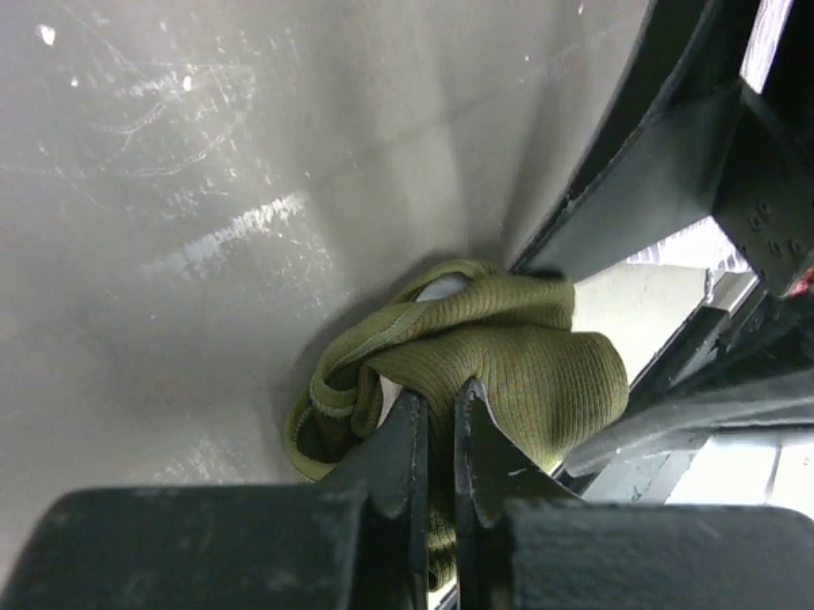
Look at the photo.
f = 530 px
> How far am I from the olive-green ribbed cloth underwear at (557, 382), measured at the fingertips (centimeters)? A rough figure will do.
4
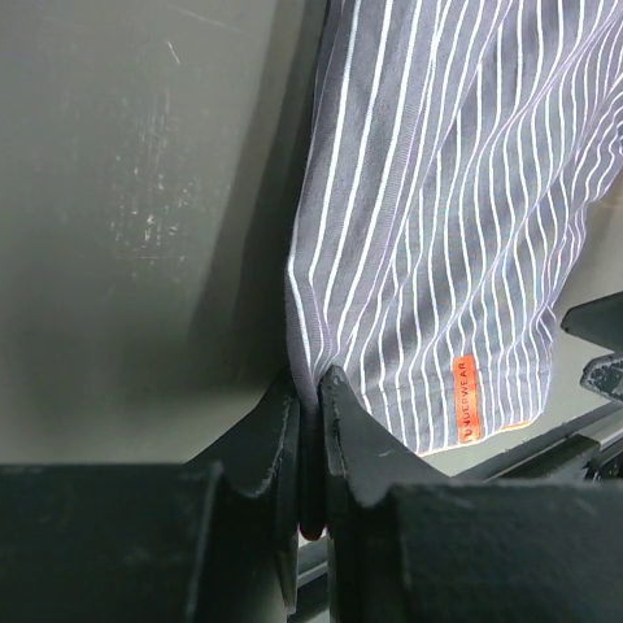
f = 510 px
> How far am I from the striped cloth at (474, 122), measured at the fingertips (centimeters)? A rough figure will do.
9
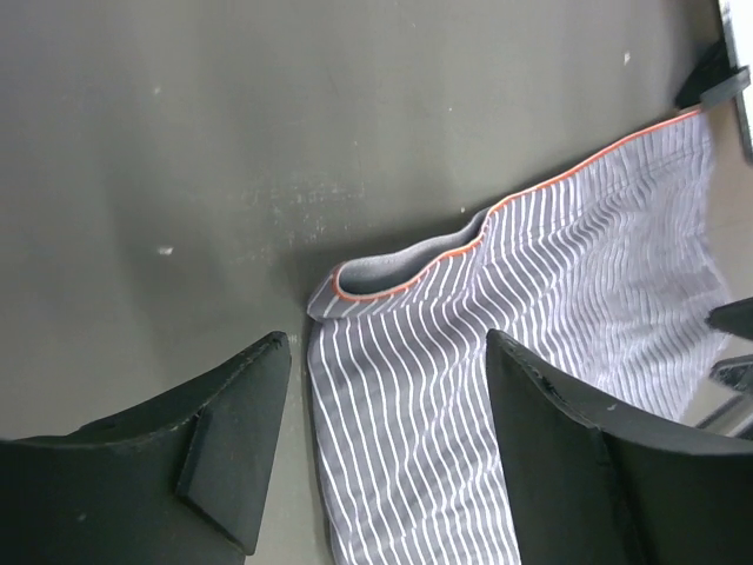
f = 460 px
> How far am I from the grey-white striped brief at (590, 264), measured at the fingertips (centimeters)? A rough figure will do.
18
